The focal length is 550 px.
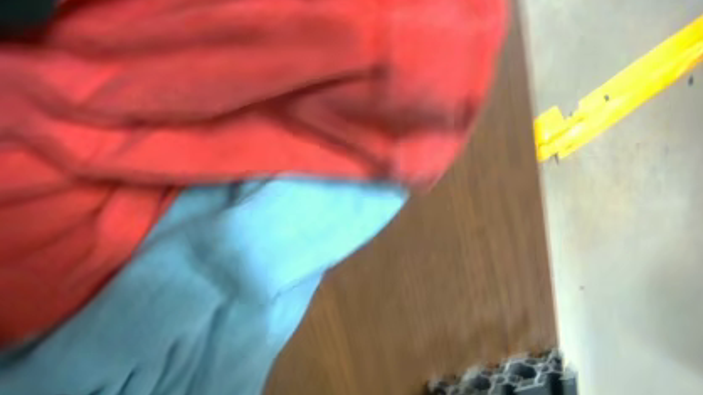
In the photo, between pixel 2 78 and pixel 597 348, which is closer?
pixel 2 78

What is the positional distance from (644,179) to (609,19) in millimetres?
329

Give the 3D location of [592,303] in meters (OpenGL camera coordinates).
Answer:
(0.527, -0.232, -1.188)

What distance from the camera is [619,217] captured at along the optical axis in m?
1.136

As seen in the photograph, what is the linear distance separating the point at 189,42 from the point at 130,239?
7.4 centimetres

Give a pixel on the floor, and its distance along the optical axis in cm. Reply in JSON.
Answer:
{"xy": [683, 264], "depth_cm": 118.3}

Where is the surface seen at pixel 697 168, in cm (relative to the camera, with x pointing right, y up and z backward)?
(70.4, 5.7, -112.3)

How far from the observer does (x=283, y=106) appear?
0.500 feet

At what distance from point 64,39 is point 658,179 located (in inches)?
47.09

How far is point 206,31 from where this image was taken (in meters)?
0.149

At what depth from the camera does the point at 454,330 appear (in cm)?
23.9

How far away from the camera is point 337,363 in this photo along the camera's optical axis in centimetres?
23.7

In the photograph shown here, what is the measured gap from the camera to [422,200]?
21.9 cm

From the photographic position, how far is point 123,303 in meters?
0.190

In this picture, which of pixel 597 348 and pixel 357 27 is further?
pixel 597 348

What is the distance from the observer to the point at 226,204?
0.565ft

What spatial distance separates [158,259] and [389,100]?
0.101 meters

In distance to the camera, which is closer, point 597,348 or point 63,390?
point 63,390
